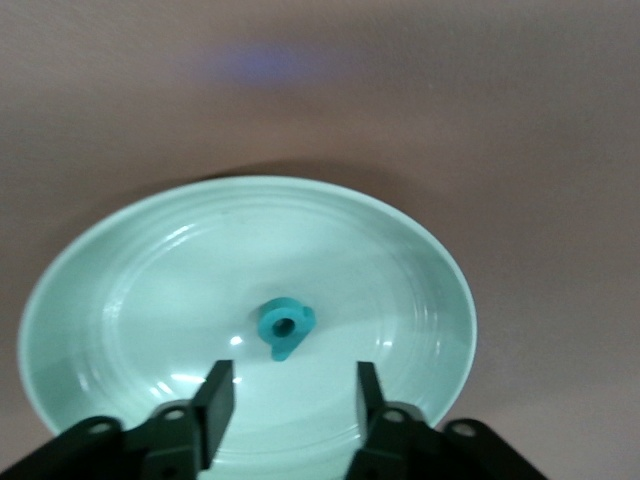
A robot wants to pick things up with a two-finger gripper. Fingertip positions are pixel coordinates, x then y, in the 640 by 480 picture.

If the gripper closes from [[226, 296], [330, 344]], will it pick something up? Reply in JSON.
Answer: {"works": true}

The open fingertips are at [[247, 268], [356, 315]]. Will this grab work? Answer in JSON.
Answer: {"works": false, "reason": "slips"}

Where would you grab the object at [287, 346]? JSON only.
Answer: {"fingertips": [[224, 310], [336, 337]]}

